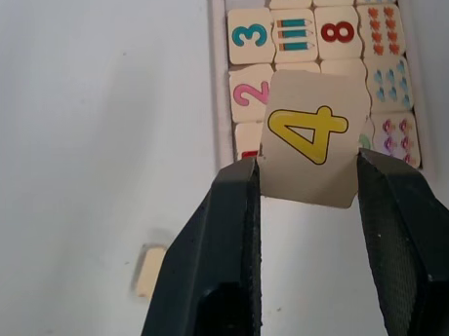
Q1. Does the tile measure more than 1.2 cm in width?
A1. yes

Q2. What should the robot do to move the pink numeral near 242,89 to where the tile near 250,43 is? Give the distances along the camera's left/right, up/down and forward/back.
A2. right by 0.4 cm / up by 2.8 cm / forward by 0.6 cm

